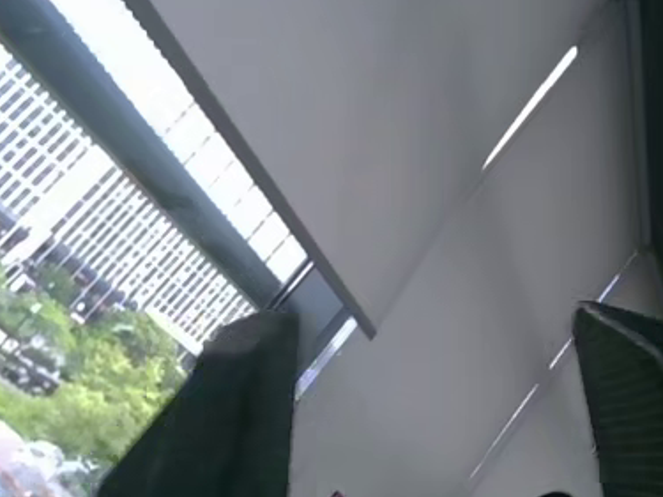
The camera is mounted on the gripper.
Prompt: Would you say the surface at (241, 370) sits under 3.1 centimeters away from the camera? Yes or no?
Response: No.

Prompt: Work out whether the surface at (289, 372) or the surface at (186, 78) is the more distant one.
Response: surface at (186, 78)

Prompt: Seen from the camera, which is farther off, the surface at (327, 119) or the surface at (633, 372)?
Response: surface at (327, 119)

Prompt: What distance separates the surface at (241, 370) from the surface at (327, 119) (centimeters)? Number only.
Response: 124

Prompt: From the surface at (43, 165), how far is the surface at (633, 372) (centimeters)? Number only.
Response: 152

